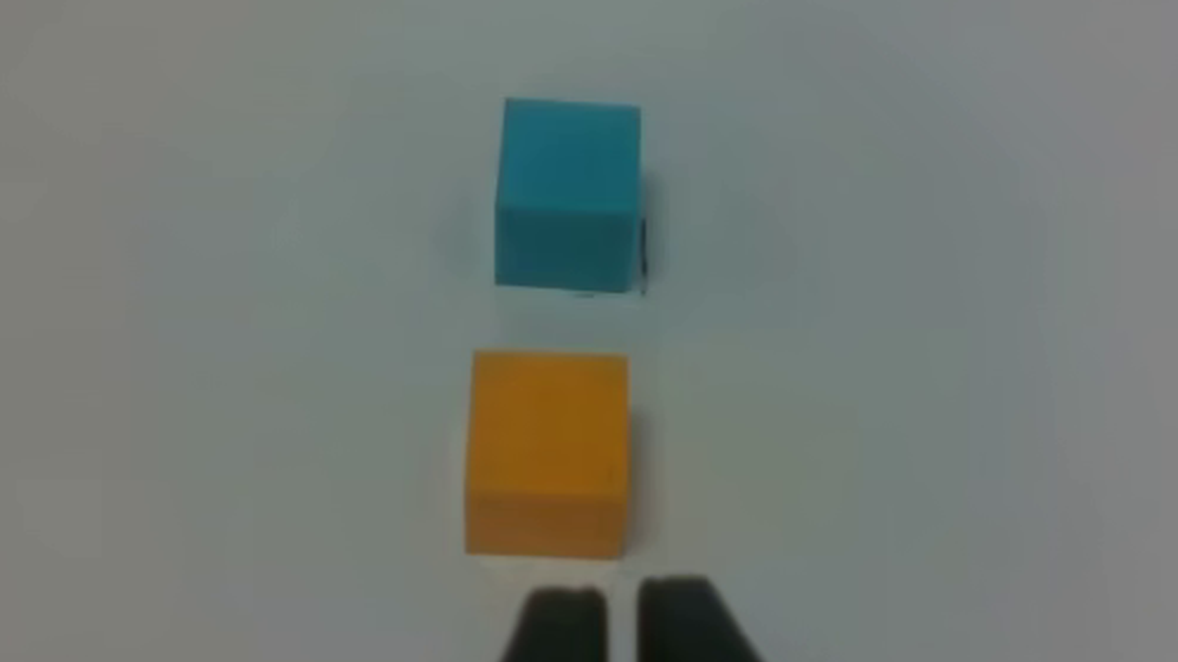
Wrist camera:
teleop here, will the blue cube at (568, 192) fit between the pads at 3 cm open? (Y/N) N
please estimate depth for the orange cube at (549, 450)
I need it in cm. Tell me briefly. It's roughly 35.7 cm from the lens.
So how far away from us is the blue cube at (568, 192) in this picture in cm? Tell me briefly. Close to 40.5 cm.
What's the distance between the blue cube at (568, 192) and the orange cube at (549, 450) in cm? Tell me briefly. Roughly 8.3 cm in a straight line.
